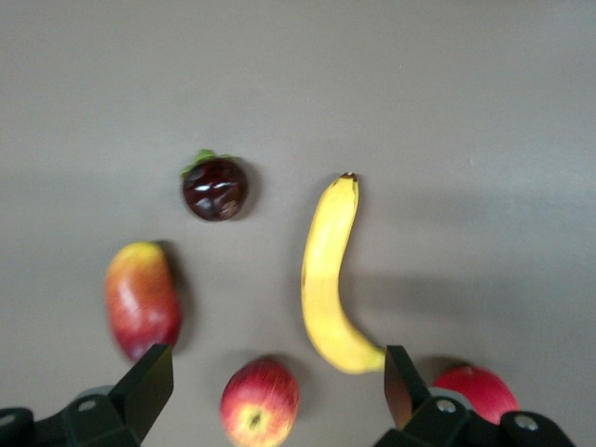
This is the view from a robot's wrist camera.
Q: Distance between end-effector fingertips and the apple at x=262, y=395 (cm)? Roughly is fine. Write numbers in words.
A: seventeen centimetres
Q: Tell me which way, left or right, the TCP should go for the banana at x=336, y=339.
A: right
Q: Along the approach direction, how far must the gripper still advance to reach the banana (cm)? Roughly is fine. Write numbers in words.
A: fifteen centimetres
